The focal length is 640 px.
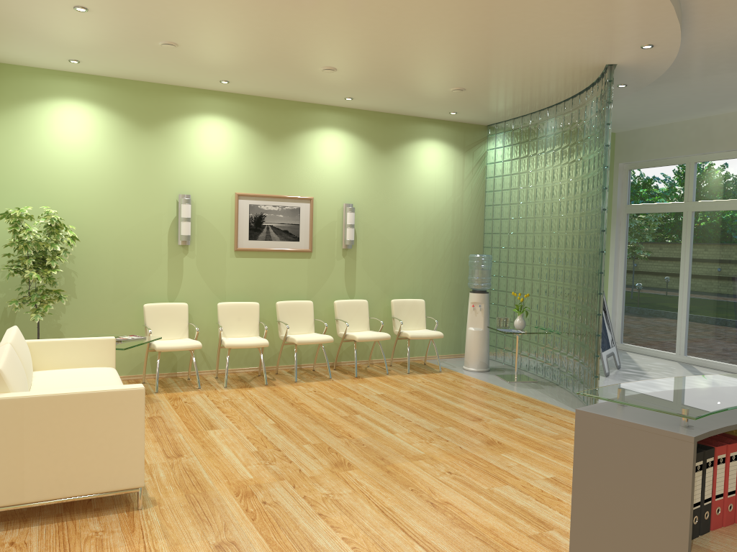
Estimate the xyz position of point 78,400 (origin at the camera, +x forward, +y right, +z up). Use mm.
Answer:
(3609, -1642, -706)

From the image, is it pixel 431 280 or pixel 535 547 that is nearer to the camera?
pixel 535 547

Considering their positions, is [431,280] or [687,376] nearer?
[687,376]

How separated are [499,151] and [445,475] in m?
5.57

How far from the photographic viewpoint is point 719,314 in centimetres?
883

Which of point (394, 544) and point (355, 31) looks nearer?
point (394, 544)

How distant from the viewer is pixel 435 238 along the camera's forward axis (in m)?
8.91

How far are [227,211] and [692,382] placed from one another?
606 cm

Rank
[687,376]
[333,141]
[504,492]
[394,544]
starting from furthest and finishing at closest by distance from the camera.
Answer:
[333,141], [504,492], [394,544], [687,376]

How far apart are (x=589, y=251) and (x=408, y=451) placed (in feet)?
9.92

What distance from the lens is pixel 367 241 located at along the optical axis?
844 cm

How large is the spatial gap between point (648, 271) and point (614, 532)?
8.58 m

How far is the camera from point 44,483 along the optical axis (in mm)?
3557

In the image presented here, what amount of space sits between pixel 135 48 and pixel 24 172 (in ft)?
6.32

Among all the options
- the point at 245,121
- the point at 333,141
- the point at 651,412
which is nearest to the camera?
the point at 651,412

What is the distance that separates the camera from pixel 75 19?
5.10 m

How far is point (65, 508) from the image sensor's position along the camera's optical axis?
12.5ft

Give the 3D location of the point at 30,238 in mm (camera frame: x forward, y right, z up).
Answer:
(6451, -3415, 382)

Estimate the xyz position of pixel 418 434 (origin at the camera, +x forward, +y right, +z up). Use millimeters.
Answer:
(5459, 428, -1357)

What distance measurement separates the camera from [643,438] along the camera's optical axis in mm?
2032

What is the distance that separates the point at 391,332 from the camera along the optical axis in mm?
8688

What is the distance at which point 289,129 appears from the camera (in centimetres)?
788

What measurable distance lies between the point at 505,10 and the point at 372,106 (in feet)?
11.8
